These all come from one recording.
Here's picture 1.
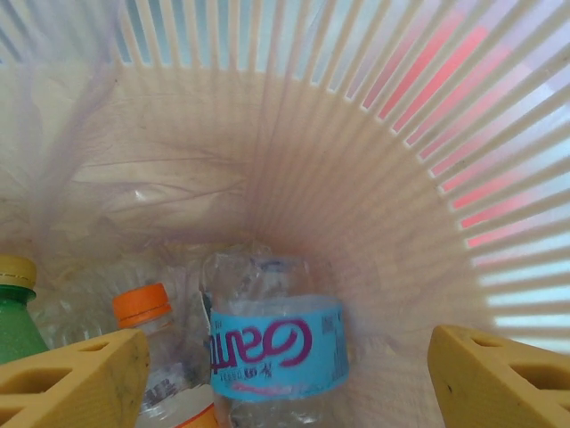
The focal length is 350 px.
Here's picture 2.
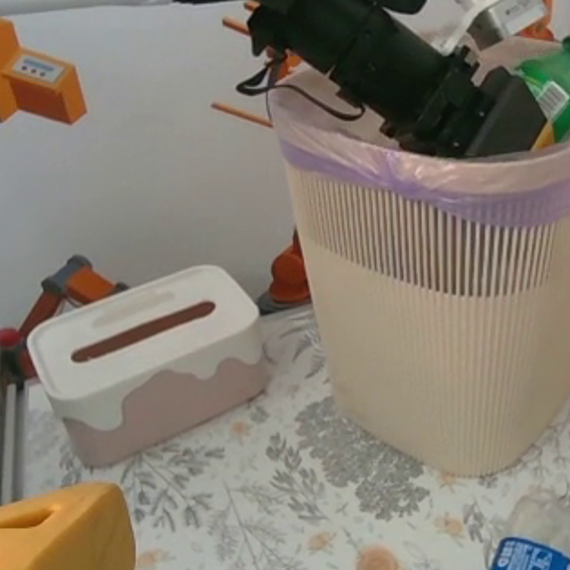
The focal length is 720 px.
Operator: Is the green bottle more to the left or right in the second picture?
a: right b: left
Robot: a
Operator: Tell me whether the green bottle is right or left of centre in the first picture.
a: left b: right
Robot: a
